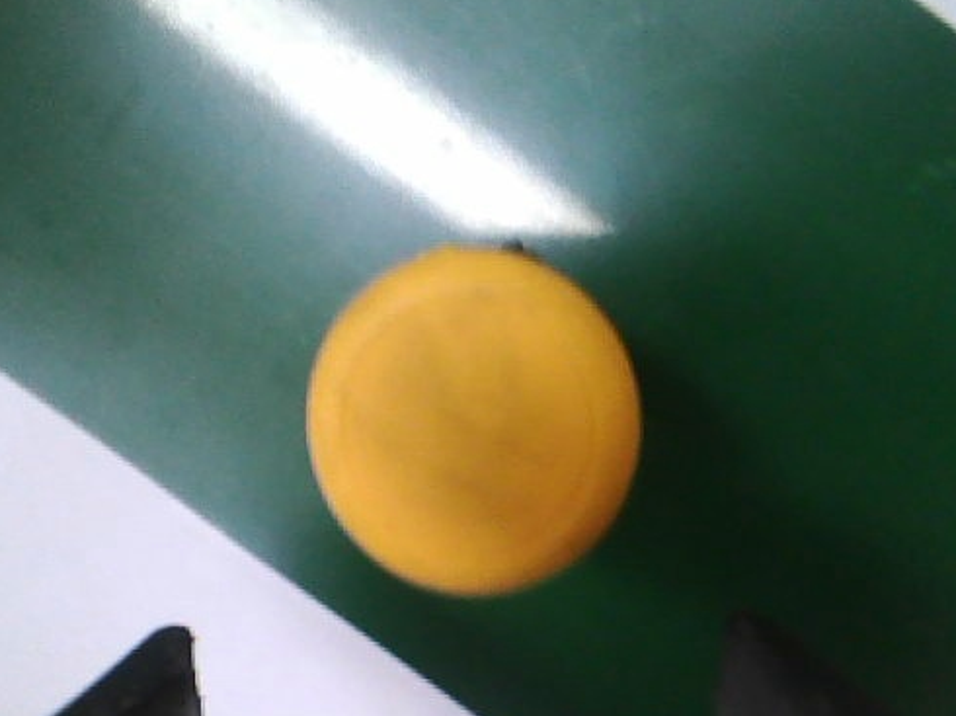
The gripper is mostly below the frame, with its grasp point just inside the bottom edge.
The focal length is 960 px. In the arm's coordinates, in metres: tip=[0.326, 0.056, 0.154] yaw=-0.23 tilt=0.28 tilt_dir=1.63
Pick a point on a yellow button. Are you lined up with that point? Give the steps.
Yellow button: pixel (475, 426)
Going straight down, the gripper lands at: (504, 563)
Gap right in the image ≈ 0.000 m
Gap up in the image ≈ 0.032 m
Image right, in the arm's axes = (cos(yaw), sin(yaw)) = (cos(-0.23), sin(-0.23)) = (0.974, -0.228)
Image up, in the arm's axes = (-sin(yaw), cos(yaw)) = (0.228, 0.974)
Move = gap right · image right + gap up · image up = 0.000 · (0.974, -0.228) + 0.032 · (0.228, 0.974) = (0.007, 0.031) m
Goal = tip + move = (0.326, 0.056) + (0.007, 0.031) = (0.333, 0.087) m
Length of the move = √(0.007² + 0.031²) = 0.032 m
Lined up (within 0.02 m)? 0.032 ≥ 0.02, so no
